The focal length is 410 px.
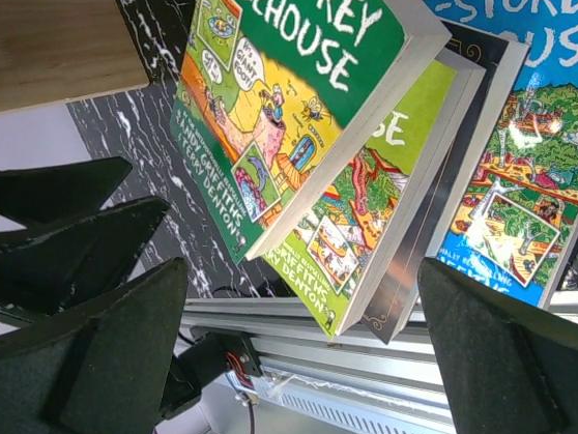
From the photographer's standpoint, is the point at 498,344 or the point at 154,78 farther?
the point at 154,78

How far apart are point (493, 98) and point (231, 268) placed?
1.343ft

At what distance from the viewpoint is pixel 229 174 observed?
10.50 inches

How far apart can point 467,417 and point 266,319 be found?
0.423 metres

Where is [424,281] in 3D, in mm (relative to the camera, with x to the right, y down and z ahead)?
(47, 22, 140)

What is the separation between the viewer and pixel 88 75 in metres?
0.446

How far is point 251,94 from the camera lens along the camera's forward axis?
0.222 metres

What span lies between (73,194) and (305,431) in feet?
1.454

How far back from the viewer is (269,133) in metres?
0.220

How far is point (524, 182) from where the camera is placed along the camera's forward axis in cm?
19.6

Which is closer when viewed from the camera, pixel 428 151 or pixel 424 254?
pixel 428 151

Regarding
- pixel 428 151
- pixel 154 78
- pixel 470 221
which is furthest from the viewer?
pixel 154 78

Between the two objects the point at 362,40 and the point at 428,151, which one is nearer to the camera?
the point at 362,40

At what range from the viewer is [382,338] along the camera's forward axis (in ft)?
0.944

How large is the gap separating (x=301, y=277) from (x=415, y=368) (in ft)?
0.463

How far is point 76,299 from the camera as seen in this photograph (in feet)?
0.709

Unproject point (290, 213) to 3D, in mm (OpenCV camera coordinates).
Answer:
(1, -2, 241)

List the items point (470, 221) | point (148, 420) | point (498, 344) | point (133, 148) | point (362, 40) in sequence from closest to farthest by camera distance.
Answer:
point (498, 344), point (148, 420), point (362, 40), point (470, 221), point (133, 148)

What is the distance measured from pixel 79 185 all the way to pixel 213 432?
0.795 meters

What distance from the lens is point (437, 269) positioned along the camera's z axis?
12.6 centimetres

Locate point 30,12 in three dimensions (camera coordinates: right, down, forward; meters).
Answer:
(-0.263, -0.208, 0.418)

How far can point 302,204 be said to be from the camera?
24.0cm

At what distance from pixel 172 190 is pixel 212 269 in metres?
0.125
